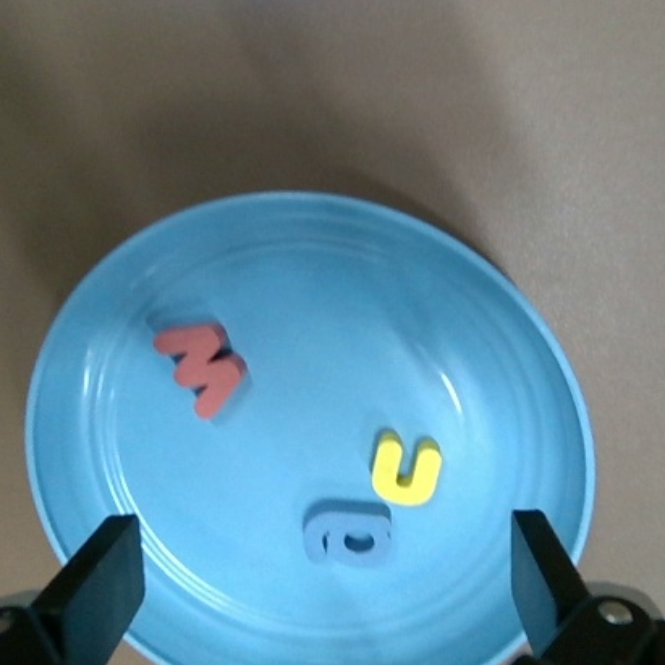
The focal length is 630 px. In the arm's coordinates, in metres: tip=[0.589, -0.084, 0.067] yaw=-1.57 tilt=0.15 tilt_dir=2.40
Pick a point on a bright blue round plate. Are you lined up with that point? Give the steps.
Bright blue round plate: pixel (368, 322)
Spot straight below the gripper: (356, 416)
Error right in the image ≈ 0.005 m
Error up in the image ≈ 0.035 m
Image right, in the arm's axes = (cos(yaw), sin(yaw)) = (cos(-1.57), sin(-1.57)) = (0.001, -1.000)
Image up, in the arm's axes = (-sin(yaw), cos(yaw)) = (1.000, 0.001)
Move = error right × image right + error up × image up = 0.005 × (0.001, -1.000) + 0.035 × (1.000, 0.001) = (0.035, -0.005) m
Target = tip + move = (0.589, -0.084) + (0.035, -0.005) = (0.624, -0.089) m
Distance to move = √(0.035² + (-0.005)²) = 0.035 m
Lined up (within 0.02 m)? 0.035 ≥ 0.02, so no
